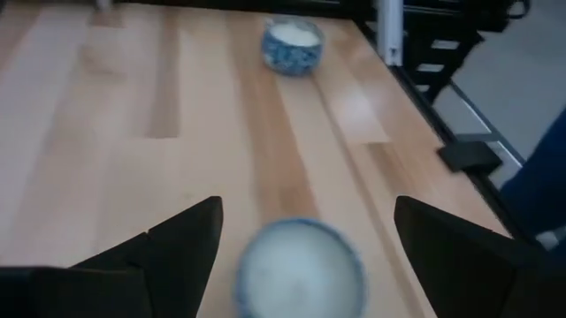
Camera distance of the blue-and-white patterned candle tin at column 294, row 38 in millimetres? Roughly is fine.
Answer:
296
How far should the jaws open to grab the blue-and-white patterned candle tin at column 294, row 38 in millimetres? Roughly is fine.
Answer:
63
